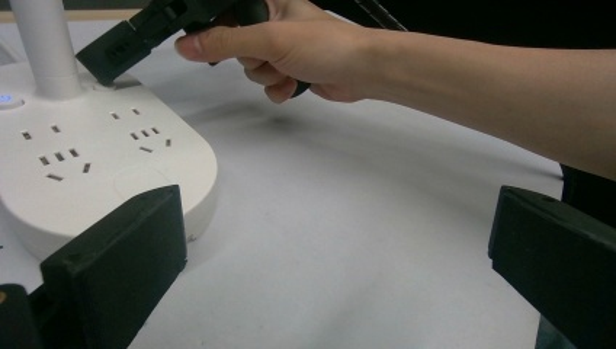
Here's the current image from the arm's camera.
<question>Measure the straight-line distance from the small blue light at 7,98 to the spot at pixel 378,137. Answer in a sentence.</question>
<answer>The direct distance between the small blue light at 7,98 and the spot at pixel 378,137 works out to 11.0 inches.</answer>
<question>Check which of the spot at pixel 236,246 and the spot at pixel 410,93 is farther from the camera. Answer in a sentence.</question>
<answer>Of the pair the spot at pixel 236,246 and the spot at pixel 410,93, the one farther out is the spot at pixel 410,93.</answer>
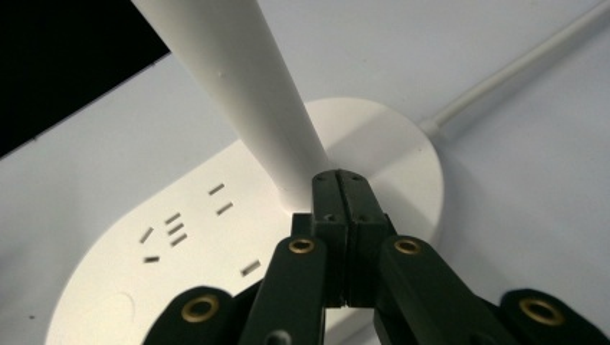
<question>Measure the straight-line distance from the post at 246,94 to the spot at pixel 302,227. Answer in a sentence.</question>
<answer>The direct distance between the post at 246,94 and the spot at pixel 302,227 works out to 1.5 inches.</answer>
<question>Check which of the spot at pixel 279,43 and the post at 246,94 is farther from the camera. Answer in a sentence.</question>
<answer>Of the pair the spot at pixel 279,43 and the post at 246,94, the one farther out is the spot at pixel 279,43.</answer>
